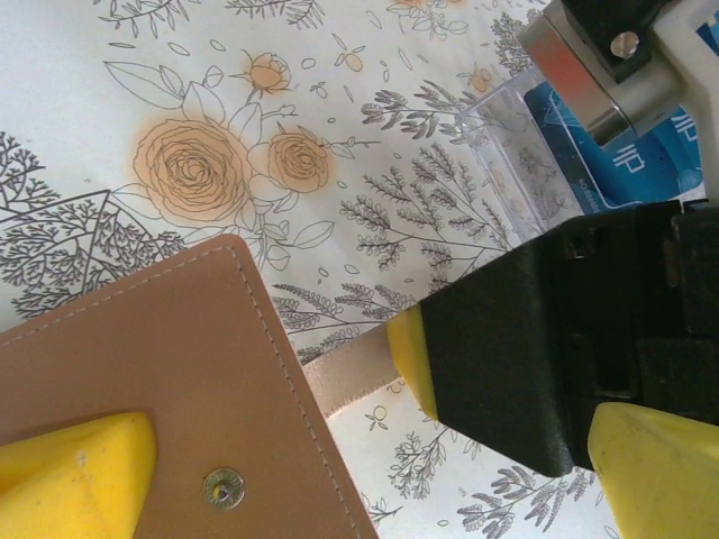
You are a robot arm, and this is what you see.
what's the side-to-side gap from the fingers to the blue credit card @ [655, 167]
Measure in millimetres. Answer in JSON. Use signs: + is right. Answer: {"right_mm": 145}
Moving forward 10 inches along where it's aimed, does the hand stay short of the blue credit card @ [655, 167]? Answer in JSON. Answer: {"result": false}
